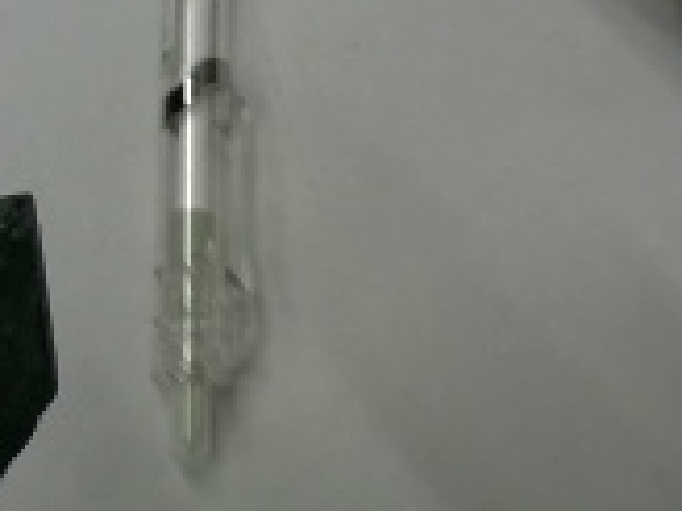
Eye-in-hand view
(1) Check: pixel [563, 184] nearer than 35 cm to camera?
(A) Yes
(B) No
Solution: A
(2) Is it pixel [355, 446] or pixel [334, 31] that's farther from the camera?
(A) pixel [355, 446]
(B) pixel [334, 31]
Solution: B
(3) How far does the camera sit from the pen at [201, 101]?
(A) 26 cm
(B) 16 cm
Solution: B
(4) What is the distance between the camera and pixel [268, 201]?
(A) 25 cm
(B) 15 cm
Solution: B
(5) So is pixel [313, 367] further from the camera than 5.9 cm, would you say?
(A) Yes
(B) No
Solution: A
(6) Depth reading at pixel [214, 321]?
(A) 8 cm
(B) 15 cm
Solution: B
(7) Tell me how far it is between pixel [313, 367] and the pen at [201, 101].
(A) 10 cm
(B) 19 cm
(C) 35 cm
(D) 5 cm
Solution: D
(8) Depth of pixel [93, 135] from the viewer?
(A) 16 cm
(B) 8 cm
(C) 24 cm
(D) 11 cm
Solution: A
